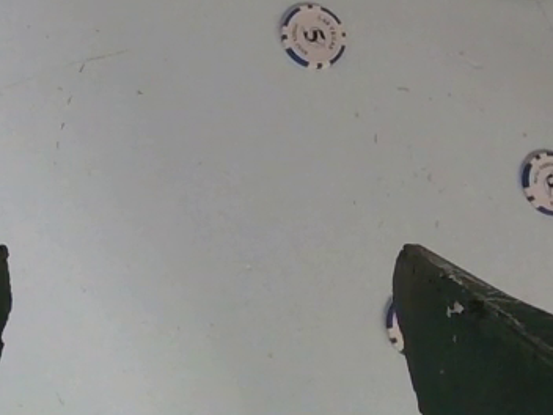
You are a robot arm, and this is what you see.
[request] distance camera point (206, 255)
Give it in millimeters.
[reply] Somewhere near 370 millimeters.
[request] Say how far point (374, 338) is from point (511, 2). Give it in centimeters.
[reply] Looks like 23.9 centimeters.
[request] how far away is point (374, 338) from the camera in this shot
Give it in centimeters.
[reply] It's 39.1 centimeters away.
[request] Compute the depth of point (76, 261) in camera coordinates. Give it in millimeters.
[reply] 349 millimeters from the camera.
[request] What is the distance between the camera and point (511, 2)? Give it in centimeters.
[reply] It's 45.4 centimeters away.
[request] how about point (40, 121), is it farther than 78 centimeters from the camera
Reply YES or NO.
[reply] NO
